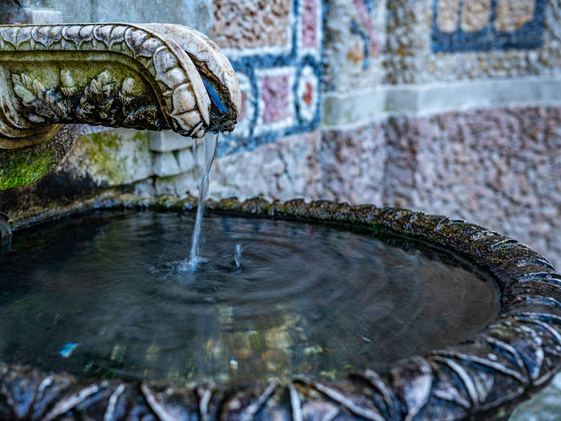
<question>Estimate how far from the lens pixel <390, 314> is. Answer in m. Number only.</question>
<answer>0.920</answer>
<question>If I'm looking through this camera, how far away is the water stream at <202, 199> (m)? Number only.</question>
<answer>1.181</answer>
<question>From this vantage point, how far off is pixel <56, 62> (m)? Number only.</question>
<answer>0.996</answer>
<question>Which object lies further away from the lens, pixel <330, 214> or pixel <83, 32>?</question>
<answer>pixel <330, 214></answer>
